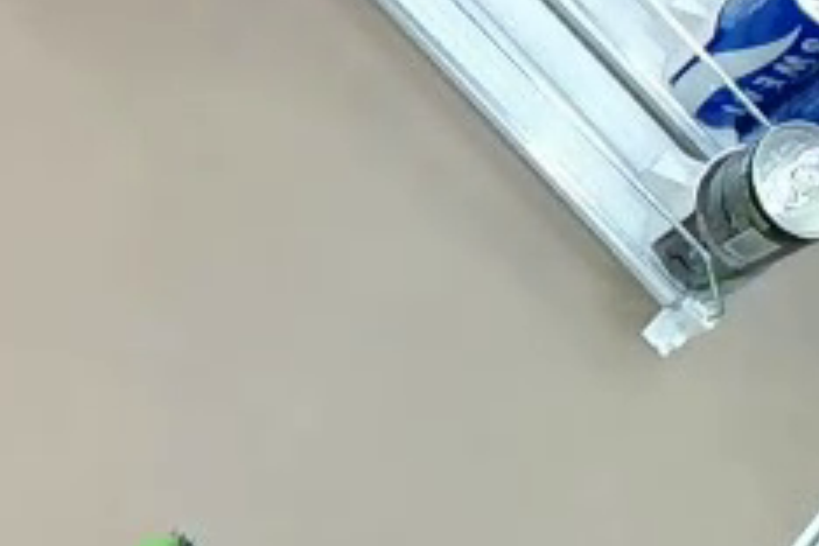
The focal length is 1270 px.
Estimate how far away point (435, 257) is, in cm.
60.8
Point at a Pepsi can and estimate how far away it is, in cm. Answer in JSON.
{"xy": [806, 8], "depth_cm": 53.0}
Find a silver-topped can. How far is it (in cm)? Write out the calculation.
Position in the image: (778, 197)
Edges: (732, 150), (777, 256)
Span in pixels = sqrt((777 - 732)**2 + (256 - 150)**2) = 115 px
Real span ~ 5.0 cm
Distance = focal length * real span / span in pixels = 1270 * 5.0 / 115 = 55.2 cm
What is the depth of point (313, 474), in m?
0.565
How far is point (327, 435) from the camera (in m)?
0.572
